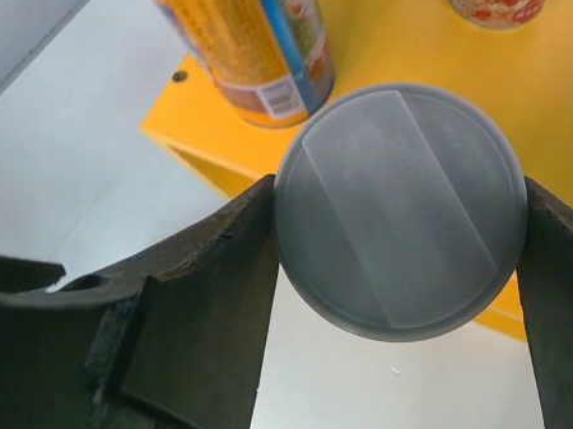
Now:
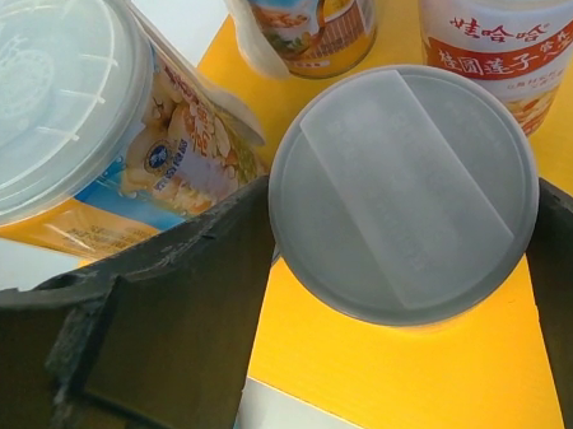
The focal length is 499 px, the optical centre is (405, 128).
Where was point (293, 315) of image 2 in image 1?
hidden
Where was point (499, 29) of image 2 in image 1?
out of view
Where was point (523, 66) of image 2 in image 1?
out of view
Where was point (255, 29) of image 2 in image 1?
out of view
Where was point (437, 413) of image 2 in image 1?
hidden
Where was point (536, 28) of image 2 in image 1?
out of view
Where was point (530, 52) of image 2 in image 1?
out of view
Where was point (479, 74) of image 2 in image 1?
out of view
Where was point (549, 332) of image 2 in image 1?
on the gripper
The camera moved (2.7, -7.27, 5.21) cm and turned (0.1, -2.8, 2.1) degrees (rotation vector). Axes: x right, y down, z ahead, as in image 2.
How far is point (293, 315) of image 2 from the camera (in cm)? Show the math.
Same point in image 1: hidden, so can't triangulate
Estimated depth ≈ 22.5 cm
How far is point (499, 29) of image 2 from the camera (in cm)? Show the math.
Same point in image 1: out of view, so can't triangulate
Estimated depth ≈ 15.7 cm
